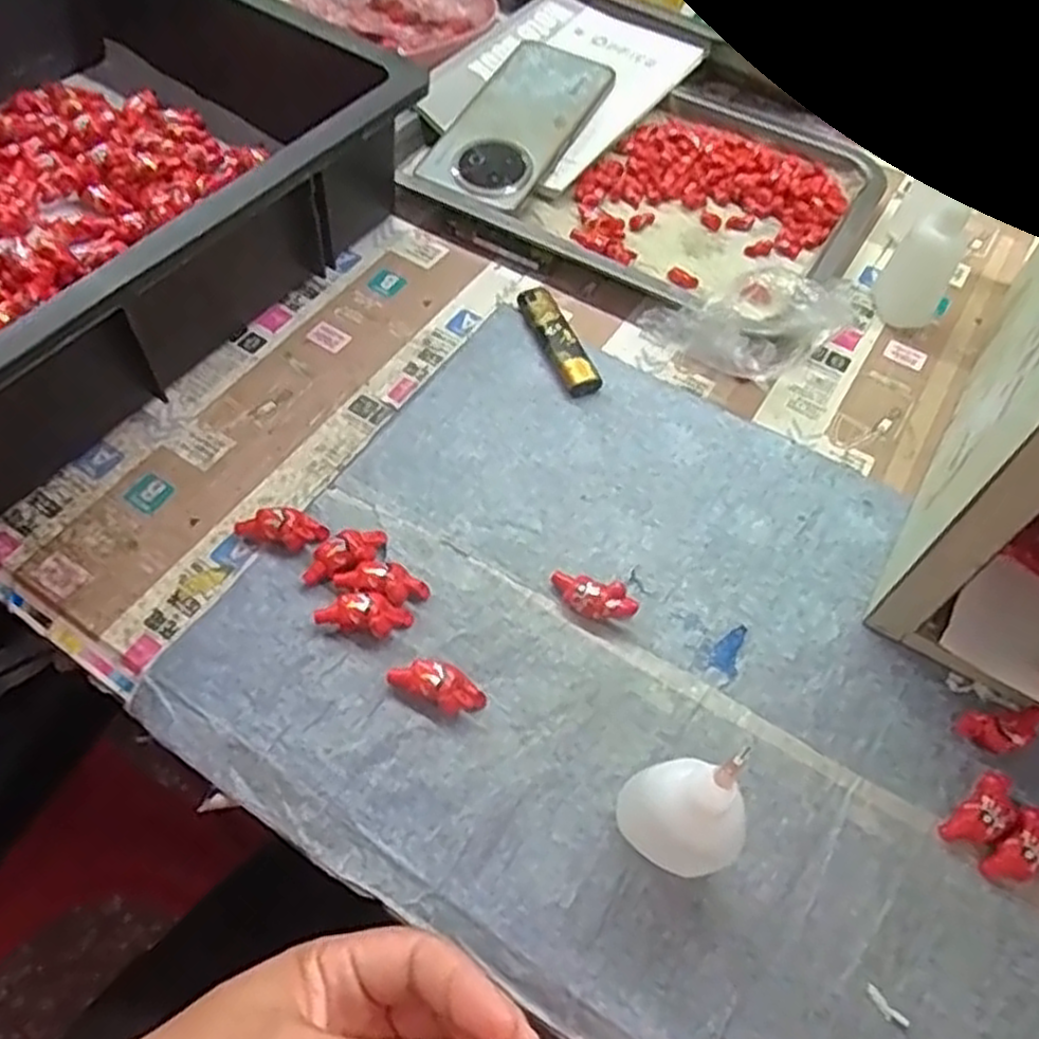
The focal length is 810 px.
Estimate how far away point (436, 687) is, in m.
0.344
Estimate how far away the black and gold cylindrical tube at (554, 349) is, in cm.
46.9
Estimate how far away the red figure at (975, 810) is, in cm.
33.3
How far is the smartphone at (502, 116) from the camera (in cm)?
55.3
